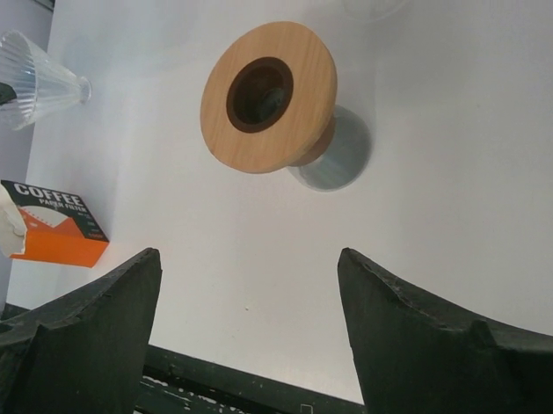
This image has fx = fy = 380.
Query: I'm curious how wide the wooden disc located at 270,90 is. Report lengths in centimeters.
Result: about 11.6 cm
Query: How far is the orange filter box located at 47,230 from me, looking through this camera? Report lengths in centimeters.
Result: about 51.8 cm
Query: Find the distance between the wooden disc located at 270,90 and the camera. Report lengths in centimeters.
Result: about 30.6 cm
